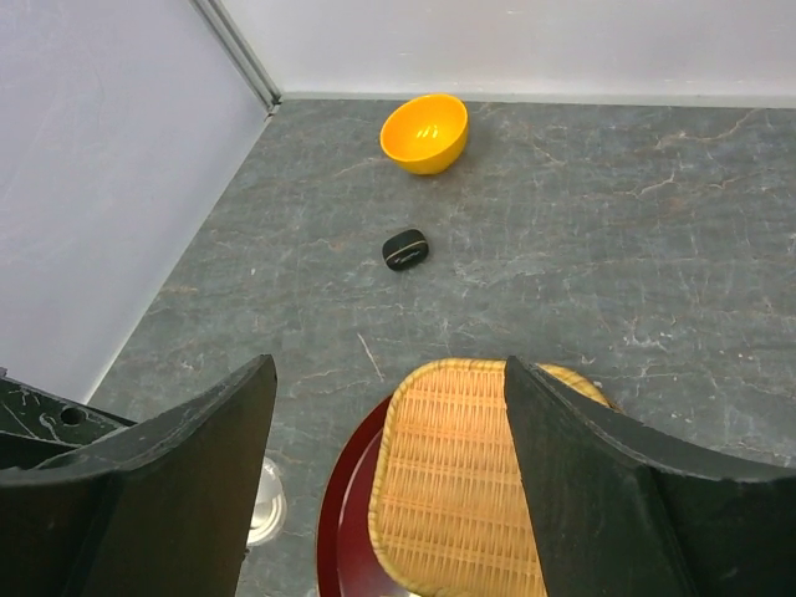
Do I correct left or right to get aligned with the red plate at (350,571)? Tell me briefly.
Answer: Left, that's it.
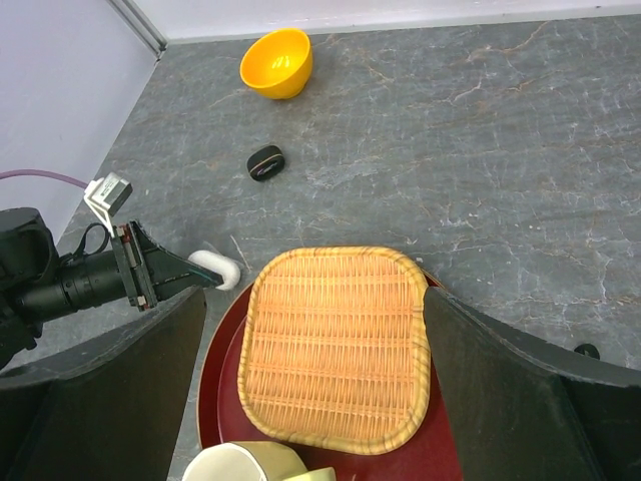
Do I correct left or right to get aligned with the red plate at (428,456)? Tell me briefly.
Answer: Right, that's it.
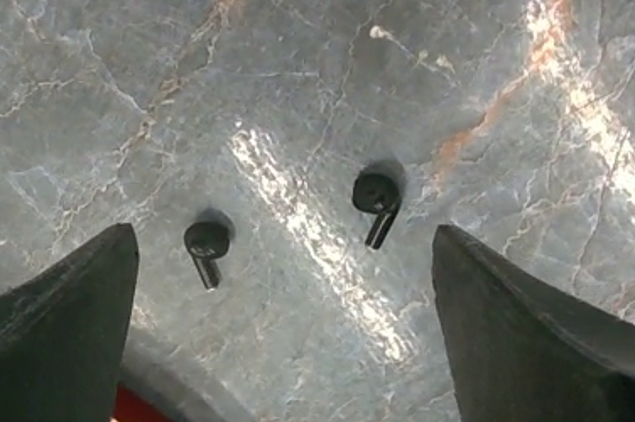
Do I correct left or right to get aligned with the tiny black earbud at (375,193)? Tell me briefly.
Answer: Right, that's it.
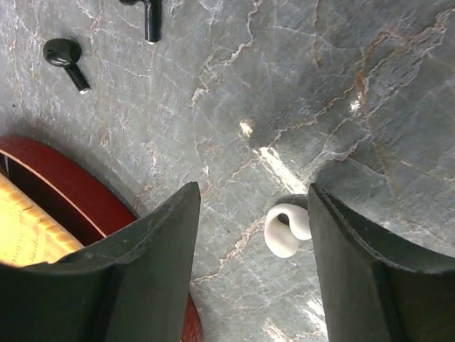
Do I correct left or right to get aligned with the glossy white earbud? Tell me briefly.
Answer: Right, that's it.
